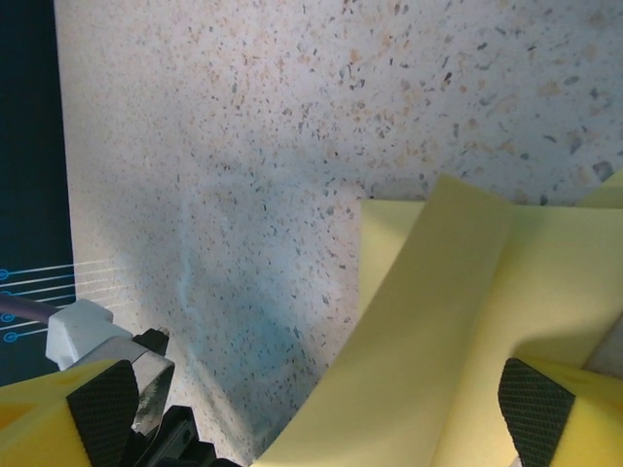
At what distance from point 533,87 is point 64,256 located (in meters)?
0.719

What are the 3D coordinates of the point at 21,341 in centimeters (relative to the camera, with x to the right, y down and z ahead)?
(-48.1, 17.3, 62.3)

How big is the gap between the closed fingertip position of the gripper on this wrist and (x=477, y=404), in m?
0.047

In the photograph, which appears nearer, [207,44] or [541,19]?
[541,19]

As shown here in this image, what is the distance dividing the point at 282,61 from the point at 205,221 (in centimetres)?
10.4

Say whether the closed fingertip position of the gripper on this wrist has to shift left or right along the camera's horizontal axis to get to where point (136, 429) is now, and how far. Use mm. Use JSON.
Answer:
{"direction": "left", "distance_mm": 61}

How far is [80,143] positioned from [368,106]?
0.455 m

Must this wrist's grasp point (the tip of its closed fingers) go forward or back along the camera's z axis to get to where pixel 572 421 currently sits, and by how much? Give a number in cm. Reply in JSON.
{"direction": "back", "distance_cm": 2.5}

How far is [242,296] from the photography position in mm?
199

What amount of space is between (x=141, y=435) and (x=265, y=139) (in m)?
0.127

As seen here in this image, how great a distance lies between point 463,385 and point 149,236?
10.34 inches

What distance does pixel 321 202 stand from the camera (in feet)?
0.477

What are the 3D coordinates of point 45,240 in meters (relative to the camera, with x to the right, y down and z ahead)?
(-0.430, 0.005, 0.606)

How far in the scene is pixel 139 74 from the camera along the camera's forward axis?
0.277 metres

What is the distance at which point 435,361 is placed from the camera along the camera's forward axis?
9.5 cm

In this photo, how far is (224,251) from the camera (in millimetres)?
208

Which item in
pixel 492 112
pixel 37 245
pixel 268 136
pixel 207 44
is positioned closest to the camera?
pixel 492 112

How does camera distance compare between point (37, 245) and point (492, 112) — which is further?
point (37, 245)

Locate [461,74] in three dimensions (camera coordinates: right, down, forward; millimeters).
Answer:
(39, -43, 99)

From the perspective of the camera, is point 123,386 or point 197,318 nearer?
point 123,386

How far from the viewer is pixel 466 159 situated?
0.330 ft

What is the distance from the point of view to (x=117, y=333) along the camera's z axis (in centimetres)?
13.2

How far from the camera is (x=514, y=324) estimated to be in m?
0.094

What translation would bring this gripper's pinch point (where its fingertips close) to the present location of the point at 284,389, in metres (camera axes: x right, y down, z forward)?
(-0.015, 0.037, 0.086)

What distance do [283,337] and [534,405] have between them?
0.370 ft

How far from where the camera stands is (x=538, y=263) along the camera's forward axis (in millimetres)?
89

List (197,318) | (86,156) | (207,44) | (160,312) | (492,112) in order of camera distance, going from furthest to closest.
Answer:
(86,156) > (160,312) > (197,318) > (207,44) > (492,112)
